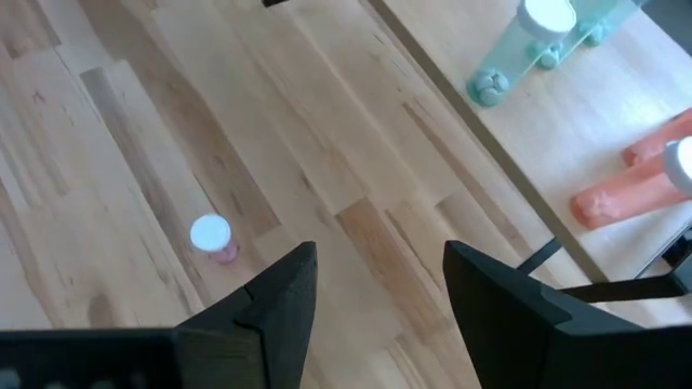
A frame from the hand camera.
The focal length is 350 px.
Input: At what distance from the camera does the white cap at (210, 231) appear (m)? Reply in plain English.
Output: The range from the camera to the white cap at (210, 231) is 0.243 m.
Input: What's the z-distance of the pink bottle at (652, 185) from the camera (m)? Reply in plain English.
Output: From the viewpoint of this photo, the pink bottle at (652, 185) is 0.156 m away.
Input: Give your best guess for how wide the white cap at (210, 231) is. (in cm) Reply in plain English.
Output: The real width of the white cap at (210, 231) is roughly 2.7 cm.
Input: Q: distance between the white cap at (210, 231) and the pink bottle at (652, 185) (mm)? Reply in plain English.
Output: The 3D distance between the white cap at (210, 231) and the pink bottle at (652, 185) comes to 252 mm.
